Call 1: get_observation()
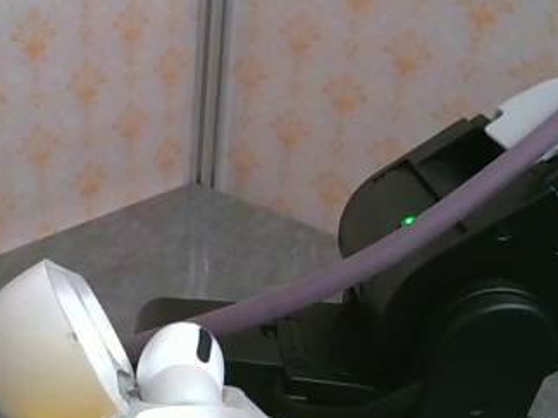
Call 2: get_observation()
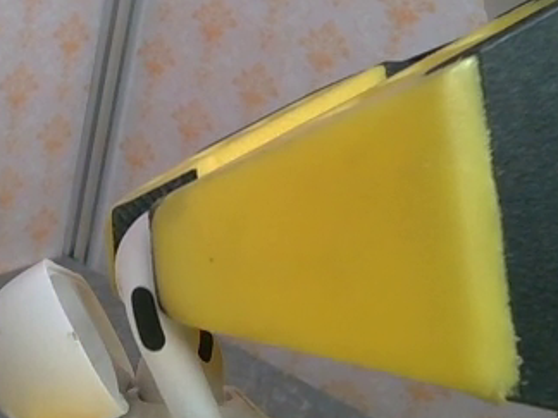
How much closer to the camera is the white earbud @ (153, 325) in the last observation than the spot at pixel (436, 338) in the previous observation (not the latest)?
4.5 inches
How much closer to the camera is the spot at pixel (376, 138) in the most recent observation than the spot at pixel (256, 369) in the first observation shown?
5.7 inches
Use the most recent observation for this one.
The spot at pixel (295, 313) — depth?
2.9 inches
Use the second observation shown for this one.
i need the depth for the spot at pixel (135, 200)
3.9 inches
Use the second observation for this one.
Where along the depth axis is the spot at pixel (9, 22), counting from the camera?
27.7 inches
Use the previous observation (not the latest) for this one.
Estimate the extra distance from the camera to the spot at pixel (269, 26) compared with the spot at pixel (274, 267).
5.0 inches
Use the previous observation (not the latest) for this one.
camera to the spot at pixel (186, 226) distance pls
32.2 inches
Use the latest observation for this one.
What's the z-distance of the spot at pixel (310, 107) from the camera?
4.7 inches
